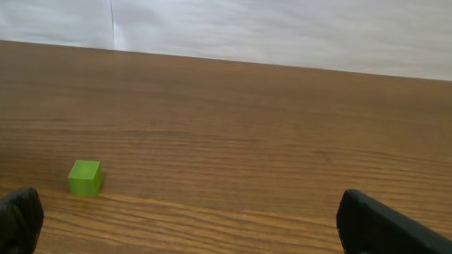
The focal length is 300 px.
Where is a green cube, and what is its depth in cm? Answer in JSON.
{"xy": [85, 176], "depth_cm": 30.8}
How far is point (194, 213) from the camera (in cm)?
30.2
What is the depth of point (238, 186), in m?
0.34
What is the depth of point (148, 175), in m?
0.34
